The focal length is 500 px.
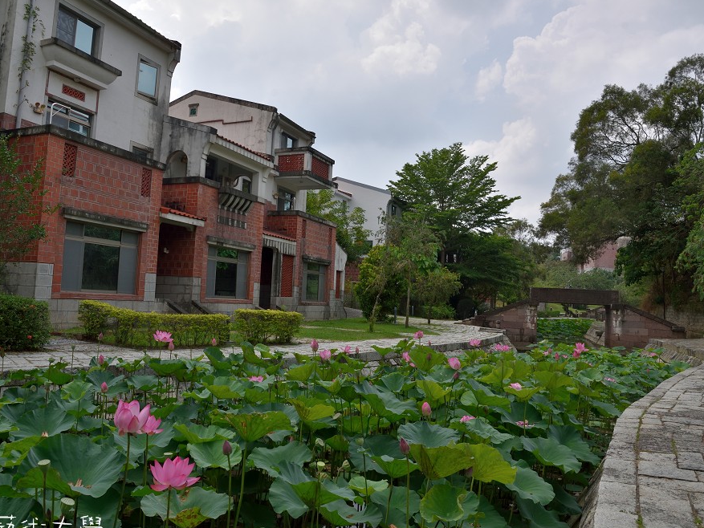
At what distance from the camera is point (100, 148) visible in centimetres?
1101

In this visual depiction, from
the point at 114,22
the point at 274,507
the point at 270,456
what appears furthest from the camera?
the point at 114,22

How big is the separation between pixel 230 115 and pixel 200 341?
46.3 ft

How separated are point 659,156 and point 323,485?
25.9 meters

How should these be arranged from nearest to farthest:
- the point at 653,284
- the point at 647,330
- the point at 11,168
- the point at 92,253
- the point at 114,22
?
the point at 11,168, the point at 92,253, the point at 114,22, the point at 647,330, the point at 653,284

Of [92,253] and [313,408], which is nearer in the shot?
[313,408]

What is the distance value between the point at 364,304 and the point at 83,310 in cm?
1169

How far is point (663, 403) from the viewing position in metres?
4.85

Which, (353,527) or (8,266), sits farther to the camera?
(8,266)

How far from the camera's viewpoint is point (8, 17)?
438 inches

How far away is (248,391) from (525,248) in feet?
138

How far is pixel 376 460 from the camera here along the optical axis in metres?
2.06

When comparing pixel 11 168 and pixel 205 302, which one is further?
pixel 205 302

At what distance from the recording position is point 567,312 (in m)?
40.8

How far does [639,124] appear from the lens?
80.9 ft

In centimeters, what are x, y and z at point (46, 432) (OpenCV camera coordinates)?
(-138, 76, 220)

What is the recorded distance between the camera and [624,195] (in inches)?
953

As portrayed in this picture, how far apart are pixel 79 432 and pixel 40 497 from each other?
1.05 metres

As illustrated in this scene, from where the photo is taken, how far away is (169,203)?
14721 millimetres

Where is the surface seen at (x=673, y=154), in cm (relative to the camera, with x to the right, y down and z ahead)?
(1438, -491, 2291)

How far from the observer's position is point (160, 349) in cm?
862

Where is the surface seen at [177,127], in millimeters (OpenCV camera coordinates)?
(-5469, -4245, 15281)

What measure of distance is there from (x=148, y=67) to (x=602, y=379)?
49.4 ft
